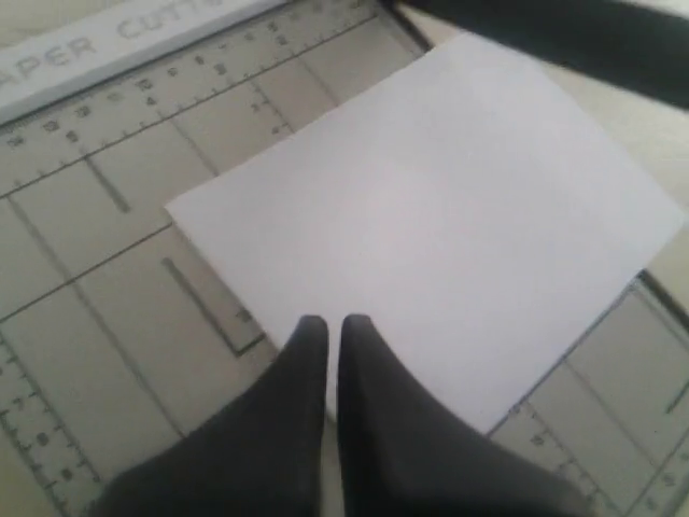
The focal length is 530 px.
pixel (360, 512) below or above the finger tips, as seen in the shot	below
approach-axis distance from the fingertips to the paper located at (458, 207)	6.7 centimetres
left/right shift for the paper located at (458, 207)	right 3.7 centimetres
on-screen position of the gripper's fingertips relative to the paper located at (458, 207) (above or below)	below
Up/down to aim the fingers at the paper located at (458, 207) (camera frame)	up
